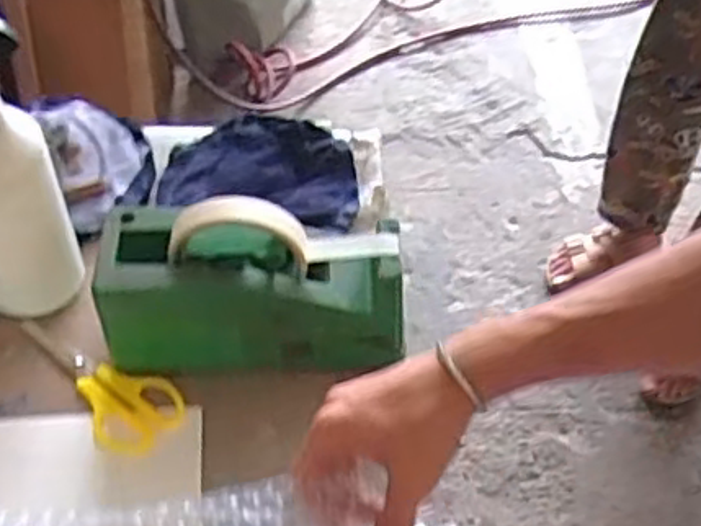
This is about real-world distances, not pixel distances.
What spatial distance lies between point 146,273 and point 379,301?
15.4 centimetres

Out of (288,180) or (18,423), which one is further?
(288,180)

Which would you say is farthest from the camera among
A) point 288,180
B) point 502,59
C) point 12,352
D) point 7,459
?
point 502,59

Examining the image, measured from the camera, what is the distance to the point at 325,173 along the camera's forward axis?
30.88 inches

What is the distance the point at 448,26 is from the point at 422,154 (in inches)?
16.52

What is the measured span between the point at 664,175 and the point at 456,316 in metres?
0.442

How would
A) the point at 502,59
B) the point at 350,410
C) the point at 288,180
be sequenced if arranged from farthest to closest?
the point at 502,59 → the point at 288,180 → the point at 350,410

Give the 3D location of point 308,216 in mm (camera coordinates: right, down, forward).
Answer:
(-34, -38, 767)

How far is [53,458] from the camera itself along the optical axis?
2.034 ft

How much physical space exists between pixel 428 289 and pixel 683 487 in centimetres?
56.1

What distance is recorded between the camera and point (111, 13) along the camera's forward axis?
5.966ft

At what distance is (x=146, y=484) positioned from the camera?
61.9 cm

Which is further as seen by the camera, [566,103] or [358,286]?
[566,103]

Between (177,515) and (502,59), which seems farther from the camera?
(502,59)

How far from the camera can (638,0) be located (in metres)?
2.252

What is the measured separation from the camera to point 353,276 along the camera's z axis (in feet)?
2.088

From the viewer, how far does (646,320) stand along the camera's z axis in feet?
1.539

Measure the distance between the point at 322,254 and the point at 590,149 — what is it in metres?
1.458

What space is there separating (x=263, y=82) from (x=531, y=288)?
2.467 feet

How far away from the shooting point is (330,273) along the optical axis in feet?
2.091

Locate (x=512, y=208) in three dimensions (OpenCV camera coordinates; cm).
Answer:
(32.9, -11.1, 188.1)

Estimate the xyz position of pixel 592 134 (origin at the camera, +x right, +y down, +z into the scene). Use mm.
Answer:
(522, -277, 1981)

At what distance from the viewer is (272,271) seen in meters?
0.625
